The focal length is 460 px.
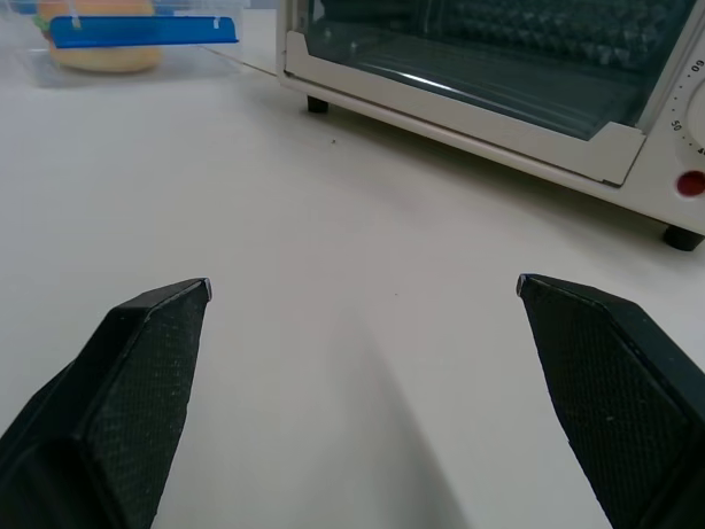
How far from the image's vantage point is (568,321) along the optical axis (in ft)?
0.271

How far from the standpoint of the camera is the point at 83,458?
55 millimetres

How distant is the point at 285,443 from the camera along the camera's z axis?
5.37 inches

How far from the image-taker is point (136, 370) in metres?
0.067

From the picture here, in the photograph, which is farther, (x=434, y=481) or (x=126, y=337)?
(x=434, y=481)

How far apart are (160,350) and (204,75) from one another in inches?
16.48

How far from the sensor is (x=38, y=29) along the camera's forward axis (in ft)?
1.082

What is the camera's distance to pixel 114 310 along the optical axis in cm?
7.5

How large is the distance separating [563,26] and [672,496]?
438 mm

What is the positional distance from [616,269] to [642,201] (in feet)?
0.125

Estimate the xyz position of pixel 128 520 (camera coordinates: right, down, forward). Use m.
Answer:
(-0.032, 0.036, 0.062)

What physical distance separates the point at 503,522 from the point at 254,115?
0.329m

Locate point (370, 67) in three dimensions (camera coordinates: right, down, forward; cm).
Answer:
(1.3, -14.3, 32.6)

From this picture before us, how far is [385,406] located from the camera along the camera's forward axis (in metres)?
0.151

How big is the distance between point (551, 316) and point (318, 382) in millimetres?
91

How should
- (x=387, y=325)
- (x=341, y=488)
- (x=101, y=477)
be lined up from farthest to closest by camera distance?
(x=387, y=325) > (x=341, y=488) > (x=101, y=477)

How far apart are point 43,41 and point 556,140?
37.5 cm

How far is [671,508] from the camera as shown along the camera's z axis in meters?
0.059

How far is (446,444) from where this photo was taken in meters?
0.140

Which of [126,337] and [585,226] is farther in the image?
[585,226]

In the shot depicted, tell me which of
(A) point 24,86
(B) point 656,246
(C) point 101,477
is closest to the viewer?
(C) point 101,477

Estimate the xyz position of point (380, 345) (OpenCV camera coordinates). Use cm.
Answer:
(1.1, 3.1, 17.4)

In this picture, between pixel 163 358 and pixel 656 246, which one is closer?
pixel 163 358
